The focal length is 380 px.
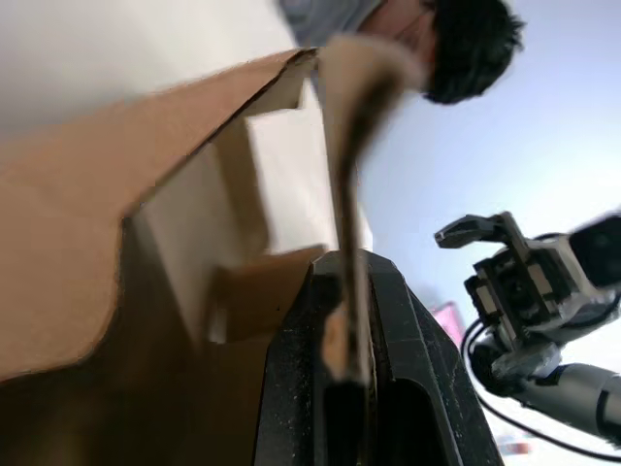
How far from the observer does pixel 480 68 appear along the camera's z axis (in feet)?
2.712

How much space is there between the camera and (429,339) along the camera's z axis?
0.065 metres

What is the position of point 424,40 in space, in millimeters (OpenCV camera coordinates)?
(259, -426, 845)

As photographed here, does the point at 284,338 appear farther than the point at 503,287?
No

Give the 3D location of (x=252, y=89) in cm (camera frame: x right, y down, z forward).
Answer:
(-0.9, -2.3, 6.3)

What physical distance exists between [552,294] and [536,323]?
24 millimetres

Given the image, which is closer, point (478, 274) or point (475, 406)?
point (475, 406)

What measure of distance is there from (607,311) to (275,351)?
0.340 m

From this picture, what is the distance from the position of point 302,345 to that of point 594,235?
29.3 cm

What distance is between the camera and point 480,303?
0.292 m

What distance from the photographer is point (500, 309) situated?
0.284m

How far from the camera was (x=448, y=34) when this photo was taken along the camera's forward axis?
32.41 inches

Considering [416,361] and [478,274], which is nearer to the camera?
[416,361]

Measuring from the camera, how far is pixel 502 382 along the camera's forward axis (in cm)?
37.1

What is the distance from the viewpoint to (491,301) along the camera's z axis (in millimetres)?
286

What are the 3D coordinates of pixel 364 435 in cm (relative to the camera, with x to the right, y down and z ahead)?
(0.9, 3.2, 6.1)

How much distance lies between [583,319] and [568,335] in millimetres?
24

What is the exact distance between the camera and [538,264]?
0.274 m

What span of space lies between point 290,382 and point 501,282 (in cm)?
26.7

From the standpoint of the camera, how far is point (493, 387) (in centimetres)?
38.0
